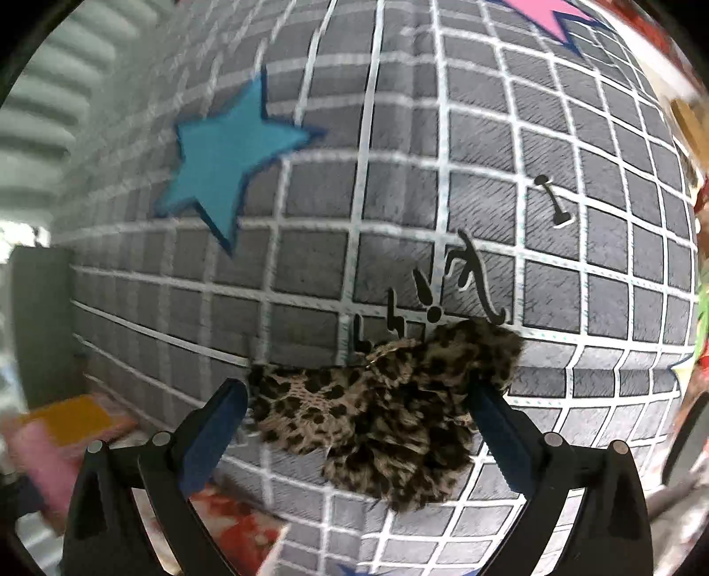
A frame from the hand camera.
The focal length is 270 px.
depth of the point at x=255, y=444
14.8 cm

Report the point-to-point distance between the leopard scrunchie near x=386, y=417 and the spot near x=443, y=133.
14.7 cm

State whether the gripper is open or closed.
The gripper is open, with its fingers apart on either side of the fabric item.

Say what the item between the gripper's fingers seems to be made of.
It seems to be made of soft, plush fabric.

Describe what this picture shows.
A gripper's two fingers are on either side of a fuzzy leopard-print fabric item, above a dark grey surface with a white grid pattern and colourful stars.

